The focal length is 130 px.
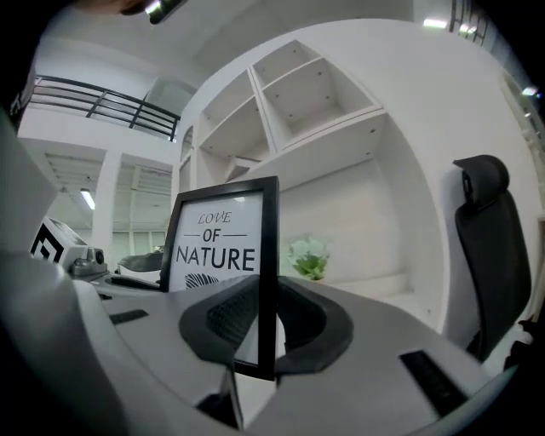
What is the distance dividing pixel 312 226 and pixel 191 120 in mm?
2115

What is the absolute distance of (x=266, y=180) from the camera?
135 mm

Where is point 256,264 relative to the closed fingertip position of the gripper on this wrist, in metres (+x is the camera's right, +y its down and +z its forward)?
(-0.007, -0.007, 0.010)

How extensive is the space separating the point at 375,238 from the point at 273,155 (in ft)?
1.436

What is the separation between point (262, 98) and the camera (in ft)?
1.197

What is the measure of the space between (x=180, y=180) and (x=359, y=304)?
2.891 feet

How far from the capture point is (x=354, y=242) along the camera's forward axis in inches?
16.50

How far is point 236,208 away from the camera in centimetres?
13.5

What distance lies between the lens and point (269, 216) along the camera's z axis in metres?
0.125

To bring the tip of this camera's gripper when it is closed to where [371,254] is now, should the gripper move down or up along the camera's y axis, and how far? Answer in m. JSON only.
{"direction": "down", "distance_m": 0.086}

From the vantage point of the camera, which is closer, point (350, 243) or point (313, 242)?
point (313, 242)

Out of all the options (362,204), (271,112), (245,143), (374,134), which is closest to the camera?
(374,134)

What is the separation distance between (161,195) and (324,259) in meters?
3.743

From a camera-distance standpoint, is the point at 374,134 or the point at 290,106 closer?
the point at 374,134

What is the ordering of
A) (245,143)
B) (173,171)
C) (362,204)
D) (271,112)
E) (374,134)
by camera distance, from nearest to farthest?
(374,134) → (271,112) → (362,204) → (245,143) → (173,171)

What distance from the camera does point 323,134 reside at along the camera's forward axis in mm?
259

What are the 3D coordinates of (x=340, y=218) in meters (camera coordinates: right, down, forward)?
(0.261, 0.012, 0.454)

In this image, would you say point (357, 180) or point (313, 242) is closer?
point (313, 242)

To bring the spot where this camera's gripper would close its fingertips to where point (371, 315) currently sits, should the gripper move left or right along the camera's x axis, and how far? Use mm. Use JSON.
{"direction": "right", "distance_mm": 57}

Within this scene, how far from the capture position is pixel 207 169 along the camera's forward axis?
1.965 feet

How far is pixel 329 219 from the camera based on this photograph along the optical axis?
1.565 feet

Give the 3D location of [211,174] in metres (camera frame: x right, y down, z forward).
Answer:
(-0.311, -0.210, 0.616)

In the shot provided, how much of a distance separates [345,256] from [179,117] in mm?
3392

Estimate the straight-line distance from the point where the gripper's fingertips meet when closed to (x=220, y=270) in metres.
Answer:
0.047

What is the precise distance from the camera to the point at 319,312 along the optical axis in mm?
57

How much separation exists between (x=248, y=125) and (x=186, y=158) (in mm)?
410

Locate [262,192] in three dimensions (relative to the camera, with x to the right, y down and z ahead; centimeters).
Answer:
(-0.9, -2.5, 13.4)
